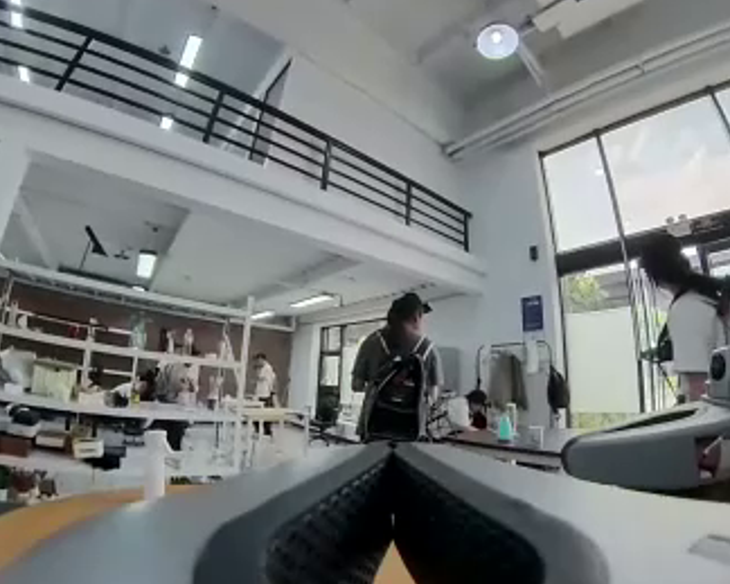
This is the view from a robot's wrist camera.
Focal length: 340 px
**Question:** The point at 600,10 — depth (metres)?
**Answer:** I'd say 2.74m.

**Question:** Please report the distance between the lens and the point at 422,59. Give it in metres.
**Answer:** Around 4.62m.

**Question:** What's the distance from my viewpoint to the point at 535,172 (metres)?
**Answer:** About 4.48m.

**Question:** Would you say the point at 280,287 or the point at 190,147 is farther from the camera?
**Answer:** That's the point at 280,287.

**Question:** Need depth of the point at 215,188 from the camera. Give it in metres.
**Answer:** Estimated at 2.57m.

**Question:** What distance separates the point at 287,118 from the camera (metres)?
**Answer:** Around 3.27m.

